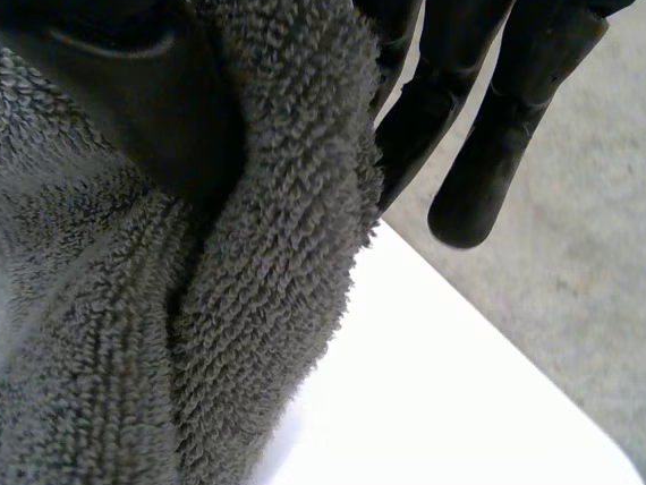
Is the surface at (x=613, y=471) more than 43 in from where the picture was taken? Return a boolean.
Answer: False
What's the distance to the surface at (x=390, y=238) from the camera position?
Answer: Around 25.0 in.
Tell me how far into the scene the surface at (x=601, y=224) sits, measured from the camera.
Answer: It's 21.7 in away.
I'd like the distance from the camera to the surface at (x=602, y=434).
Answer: I'd say 23.1 in.
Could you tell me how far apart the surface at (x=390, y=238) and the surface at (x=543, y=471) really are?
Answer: About 13.0 in apart.
